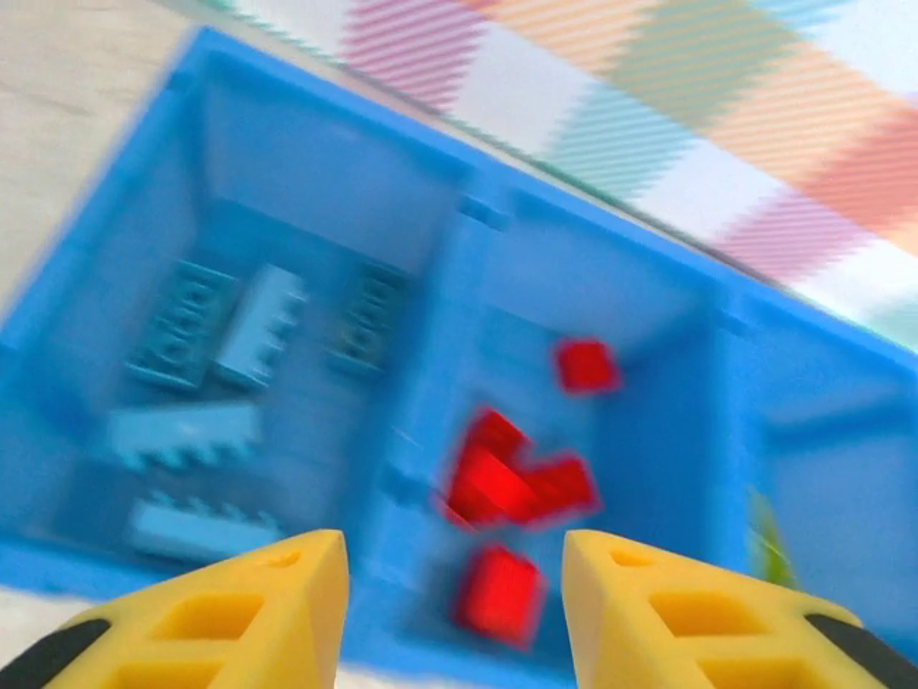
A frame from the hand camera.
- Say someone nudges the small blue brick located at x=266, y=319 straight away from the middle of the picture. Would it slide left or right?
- Left.
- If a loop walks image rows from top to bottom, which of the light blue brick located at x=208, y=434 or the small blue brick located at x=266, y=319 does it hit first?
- The small blue brick.
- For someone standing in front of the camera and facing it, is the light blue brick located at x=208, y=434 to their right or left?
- Right.
